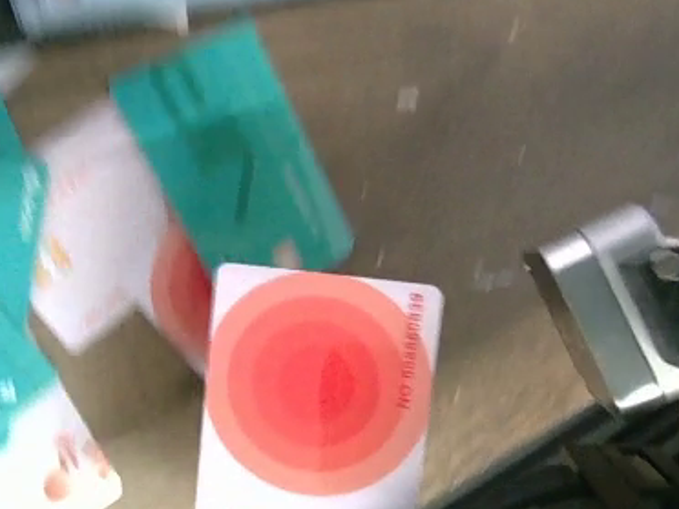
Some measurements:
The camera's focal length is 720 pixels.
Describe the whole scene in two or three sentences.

Several flat, card-like items in teal and white lie overlapping on the left side of a brownish surface, and the one in front is white with red concentric circles. A silver metallic piece, likely part of the gripper, comes in from the right edge. The image is somewhat blurry, especially toward the top and left.

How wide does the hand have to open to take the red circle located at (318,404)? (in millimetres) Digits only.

51

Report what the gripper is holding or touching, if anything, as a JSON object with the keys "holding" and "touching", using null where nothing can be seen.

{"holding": null, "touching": null}

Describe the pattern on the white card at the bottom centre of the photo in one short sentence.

It has concentric circles that go from light orange-red on the outside to deeper red in the middle.

